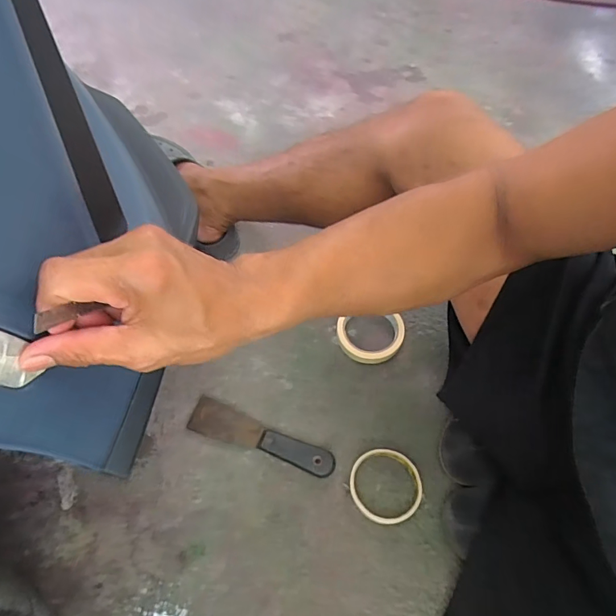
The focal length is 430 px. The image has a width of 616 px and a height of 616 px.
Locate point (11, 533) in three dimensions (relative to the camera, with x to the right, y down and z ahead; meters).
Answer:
(-0.356, 0.270, 0.521)

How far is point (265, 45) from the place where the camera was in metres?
1.004

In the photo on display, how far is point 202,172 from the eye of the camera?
66.2 cm

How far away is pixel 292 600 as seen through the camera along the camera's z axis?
0.475 m

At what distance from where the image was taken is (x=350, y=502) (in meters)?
0.524

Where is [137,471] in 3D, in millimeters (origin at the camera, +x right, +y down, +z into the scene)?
(-216, 207, 548)

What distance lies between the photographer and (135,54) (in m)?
1.008

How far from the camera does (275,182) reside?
0.584 m

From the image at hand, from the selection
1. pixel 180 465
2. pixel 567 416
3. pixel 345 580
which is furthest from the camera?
pixel 180 465

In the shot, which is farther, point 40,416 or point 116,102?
point 116,102

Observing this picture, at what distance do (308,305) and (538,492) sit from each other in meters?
0.310

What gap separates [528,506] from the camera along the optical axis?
413mm

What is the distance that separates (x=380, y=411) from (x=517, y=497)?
0.196 meters

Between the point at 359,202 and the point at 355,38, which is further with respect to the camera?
the point at 355,38

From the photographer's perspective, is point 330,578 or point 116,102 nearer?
point 330,578

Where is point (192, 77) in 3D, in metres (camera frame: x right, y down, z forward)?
(-0.254, -0.506, 0.936)

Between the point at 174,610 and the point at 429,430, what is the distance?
1.179 ft

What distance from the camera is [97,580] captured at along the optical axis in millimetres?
489

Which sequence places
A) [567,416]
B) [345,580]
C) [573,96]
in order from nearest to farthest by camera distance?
[567,416] < [345,580] < [573,96]

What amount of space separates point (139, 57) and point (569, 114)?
971mm

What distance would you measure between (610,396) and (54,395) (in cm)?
38.2

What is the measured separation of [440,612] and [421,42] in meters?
1.168

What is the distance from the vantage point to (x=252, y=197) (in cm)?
61.9
